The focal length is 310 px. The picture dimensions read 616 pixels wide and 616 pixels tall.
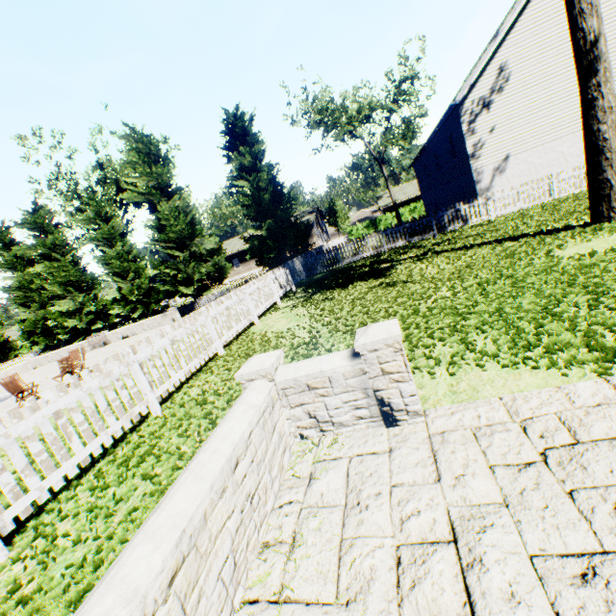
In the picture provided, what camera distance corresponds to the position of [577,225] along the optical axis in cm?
840

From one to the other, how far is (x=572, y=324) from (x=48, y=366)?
99.4ft

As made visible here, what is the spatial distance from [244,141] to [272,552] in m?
23.3

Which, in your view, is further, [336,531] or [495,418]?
[495,418]

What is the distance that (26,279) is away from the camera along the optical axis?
26359mm

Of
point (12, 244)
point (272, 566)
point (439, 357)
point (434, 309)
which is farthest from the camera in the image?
point (12, 244)

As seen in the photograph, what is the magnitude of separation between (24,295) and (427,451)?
34.7 meters

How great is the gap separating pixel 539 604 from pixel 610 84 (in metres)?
9.94

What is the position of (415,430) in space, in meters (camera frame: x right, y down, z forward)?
(1.04, 1.19, 2.98)

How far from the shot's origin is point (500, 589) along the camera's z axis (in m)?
1.63

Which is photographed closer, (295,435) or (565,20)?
(295,435)

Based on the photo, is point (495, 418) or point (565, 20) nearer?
point (495, 418)

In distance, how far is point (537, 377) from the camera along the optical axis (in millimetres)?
3176

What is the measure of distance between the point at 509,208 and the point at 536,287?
12299 millimetres

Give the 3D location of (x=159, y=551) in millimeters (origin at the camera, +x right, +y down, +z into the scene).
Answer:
(-787, 1286, 1630)

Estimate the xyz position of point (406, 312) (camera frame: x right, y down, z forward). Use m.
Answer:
(2.02, 0.09, 6.29)

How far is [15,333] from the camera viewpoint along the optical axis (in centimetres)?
5362

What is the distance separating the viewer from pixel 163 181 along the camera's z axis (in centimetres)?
2178

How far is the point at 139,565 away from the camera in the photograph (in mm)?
1557

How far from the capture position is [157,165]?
2253cm

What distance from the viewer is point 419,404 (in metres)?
3.01

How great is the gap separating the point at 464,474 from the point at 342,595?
1.20 m

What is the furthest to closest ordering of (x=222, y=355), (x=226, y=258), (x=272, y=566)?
1. (x=226, y=258)
2. (x=222, y=355)
3. (x=272, y=566)
